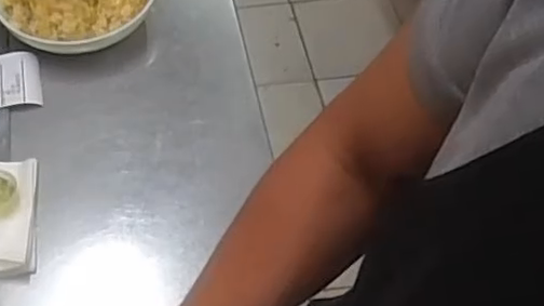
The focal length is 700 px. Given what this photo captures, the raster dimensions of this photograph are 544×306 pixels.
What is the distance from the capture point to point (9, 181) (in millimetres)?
714

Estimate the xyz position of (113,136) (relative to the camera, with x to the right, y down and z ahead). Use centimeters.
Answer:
(-18.5, -1.9, 79.8)

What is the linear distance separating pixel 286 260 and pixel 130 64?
17.03 inches

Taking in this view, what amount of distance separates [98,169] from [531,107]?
57.4 centimetres

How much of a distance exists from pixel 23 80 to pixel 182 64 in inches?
7.83

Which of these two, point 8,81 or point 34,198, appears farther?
point 8,81

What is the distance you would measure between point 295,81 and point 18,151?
1245mm

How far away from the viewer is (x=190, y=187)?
2.524ft

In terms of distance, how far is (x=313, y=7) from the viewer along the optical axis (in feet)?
6.921

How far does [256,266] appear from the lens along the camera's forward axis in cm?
51.1

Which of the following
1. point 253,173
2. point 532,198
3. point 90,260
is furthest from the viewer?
point 253,173

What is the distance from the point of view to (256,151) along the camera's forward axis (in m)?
0.794

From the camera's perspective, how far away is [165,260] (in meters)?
0.716

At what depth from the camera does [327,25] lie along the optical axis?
2.111 metres

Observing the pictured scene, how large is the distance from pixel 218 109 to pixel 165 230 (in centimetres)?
17.3

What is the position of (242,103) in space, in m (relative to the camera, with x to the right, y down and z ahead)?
(-0.037, -0.059, 0.837)

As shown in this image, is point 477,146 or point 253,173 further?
point 253,173

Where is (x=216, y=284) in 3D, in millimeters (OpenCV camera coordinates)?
(-42, 98, 521)

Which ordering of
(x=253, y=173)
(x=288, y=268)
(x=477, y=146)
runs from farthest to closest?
(x=253, y=173) → (x=288, y=268) → (x=477, y=146)

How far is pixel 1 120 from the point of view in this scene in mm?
787

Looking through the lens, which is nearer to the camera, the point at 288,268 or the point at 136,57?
the point at 288,268

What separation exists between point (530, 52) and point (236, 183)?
0.506 metres

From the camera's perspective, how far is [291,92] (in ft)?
6.299
